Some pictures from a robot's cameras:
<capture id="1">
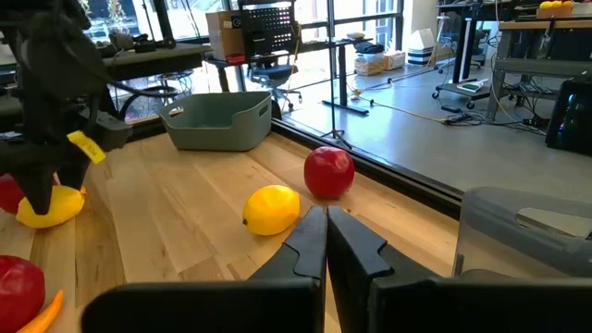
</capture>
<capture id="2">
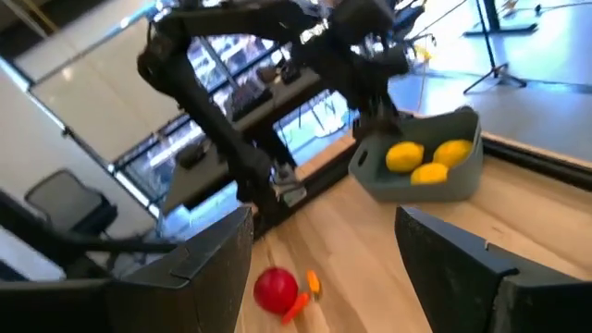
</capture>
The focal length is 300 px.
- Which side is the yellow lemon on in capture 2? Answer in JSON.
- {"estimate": "right"}
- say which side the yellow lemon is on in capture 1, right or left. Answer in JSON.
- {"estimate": "left"}
